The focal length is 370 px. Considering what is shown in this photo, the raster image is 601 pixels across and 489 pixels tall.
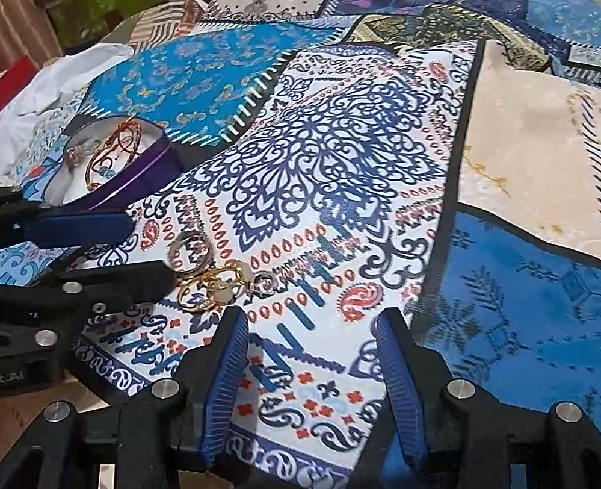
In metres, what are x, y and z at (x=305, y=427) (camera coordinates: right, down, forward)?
(0.001, 0.054, 0.101)

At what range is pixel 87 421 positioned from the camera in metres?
0.068

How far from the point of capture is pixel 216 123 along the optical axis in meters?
0.282

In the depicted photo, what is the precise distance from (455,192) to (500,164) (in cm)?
4.9

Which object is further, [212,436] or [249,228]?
[249,228]

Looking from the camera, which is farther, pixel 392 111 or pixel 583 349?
pixel 392 111

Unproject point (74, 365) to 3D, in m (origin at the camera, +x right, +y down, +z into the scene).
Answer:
(-0.087, 0.047, 0.119)

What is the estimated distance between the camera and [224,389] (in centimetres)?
8.8

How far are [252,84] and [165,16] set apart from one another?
0.926 meters

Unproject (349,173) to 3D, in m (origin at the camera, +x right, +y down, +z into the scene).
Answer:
(0.023, -0.034, 0.174)

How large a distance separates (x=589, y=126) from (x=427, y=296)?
0.715 ft

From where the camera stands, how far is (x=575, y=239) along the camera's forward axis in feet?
0.495

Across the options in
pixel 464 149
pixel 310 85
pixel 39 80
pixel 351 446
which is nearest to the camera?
pixel 351 446

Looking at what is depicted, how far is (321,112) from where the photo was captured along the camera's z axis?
0.193m

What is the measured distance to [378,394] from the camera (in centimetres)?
11.0

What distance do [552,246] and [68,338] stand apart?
0.660 ft

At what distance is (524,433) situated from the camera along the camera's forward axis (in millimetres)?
63

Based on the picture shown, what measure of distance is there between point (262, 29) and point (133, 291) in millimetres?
380

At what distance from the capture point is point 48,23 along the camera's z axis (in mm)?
1256

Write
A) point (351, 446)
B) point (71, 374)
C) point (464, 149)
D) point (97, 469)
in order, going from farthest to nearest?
point (464, 149)
point (71, 374)
point (351, 446)
point (97, 469)

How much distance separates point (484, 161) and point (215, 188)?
145 mm

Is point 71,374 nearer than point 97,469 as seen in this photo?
No

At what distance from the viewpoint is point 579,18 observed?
403 millimetres
